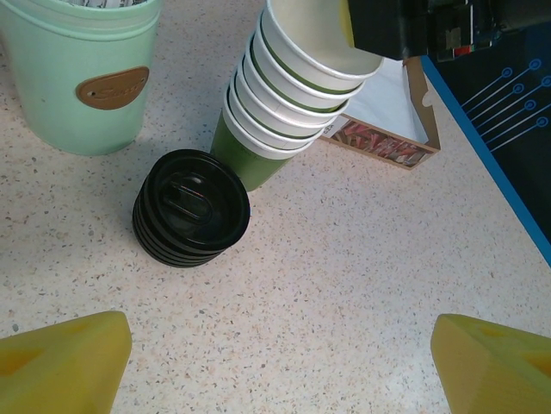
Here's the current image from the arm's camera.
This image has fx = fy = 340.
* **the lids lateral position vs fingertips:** left: 7.5 cm
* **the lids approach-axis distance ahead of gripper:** 18.3 cm
